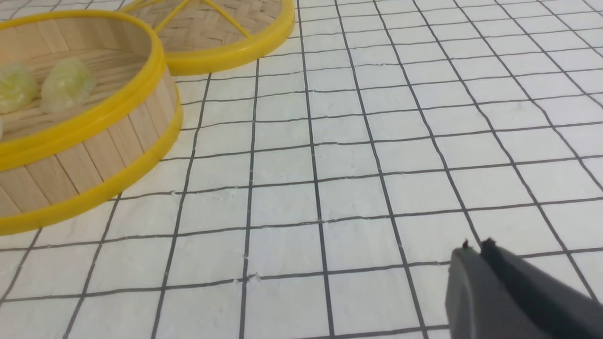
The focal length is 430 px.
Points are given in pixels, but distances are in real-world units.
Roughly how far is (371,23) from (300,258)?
1.133 feet

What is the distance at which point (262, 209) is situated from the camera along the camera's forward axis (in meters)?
0.296

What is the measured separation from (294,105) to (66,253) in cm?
21.5

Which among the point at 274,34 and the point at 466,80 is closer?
the point at 466,80

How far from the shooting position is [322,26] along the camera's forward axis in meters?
0.508

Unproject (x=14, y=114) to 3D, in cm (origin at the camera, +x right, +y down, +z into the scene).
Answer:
(-24.5, -5.2, 35.5)

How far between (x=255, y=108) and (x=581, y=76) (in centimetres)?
29.8

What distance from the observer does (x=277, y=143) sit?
1.145 ft

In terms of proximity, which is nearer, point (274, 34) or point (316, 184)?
point (316, 184)

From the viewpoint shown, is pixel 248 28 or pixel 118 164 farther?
pixel 248 28

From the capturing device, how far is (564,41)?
1.450 feet

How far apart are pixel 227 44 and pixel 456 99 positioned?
23.4 centimetres

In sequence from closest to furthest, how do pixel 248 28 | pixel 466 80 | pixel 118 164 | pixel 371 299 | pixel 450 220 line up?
pixel 371 299, pixel 450 220, pixel 118 164, pixel 466 80, pixel 248 28

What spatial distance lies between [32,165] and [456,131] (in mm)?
301

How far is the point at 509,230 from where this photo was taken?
0.269 meters

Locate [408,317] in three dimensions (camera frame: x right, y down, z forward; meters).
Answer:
(0.053, 0.075, 0.230)

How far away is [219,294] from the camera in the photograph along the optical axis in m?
0.249

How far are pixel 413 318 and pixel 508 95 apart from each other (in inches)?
9.46

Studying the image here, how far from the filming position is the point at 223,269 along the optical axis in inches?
10.28

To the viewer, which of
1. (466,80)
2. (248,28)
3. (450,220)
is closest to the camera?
(450,220)

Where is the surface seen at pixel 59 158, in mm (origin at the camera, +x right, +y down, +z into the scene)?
(-158, -12, 270)

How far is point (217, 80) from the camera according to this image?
0.429 m

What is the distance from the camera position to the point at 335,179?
1.026 feet
